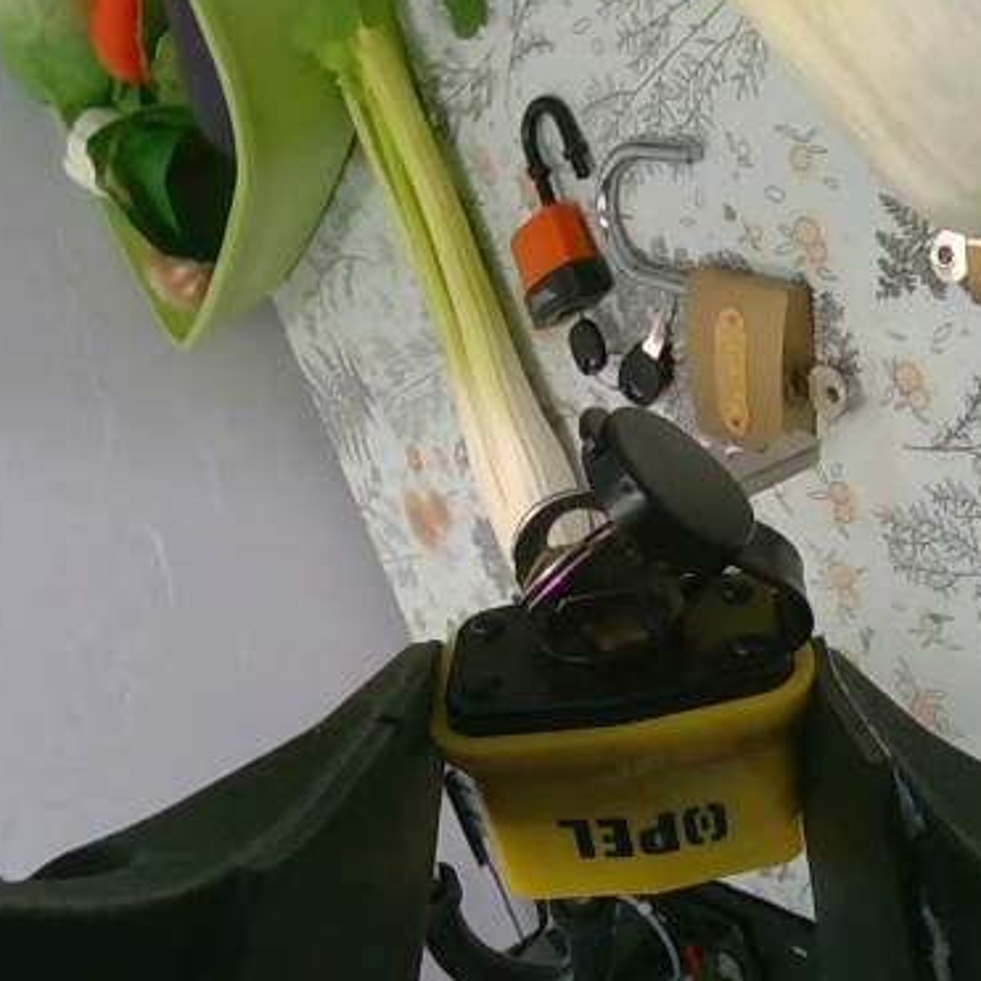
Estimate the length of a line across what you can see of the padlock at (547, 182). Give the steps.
True size ≈ 8.9 cm
Endpoints: (532, 101), (572, 314)
Size in pixels = √((572 − 532)² + (314 − 101)²) = 217 px
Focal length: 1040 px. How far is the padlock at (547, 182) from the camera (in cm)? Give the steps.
Depth = focal length × true size / size in pixels = 1040 × 8.9 / 217 = 42.7 cm
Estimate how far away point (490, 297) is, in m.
0.502
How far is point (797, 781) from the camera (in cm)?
13.5
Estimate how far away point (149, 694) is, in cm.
78.9
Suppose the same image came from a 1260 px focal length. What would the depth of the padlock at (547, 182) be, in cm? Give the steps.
Depth = focal length × true size / size in pixels = 1260 × 8.9 / 217 = 51.7 cm
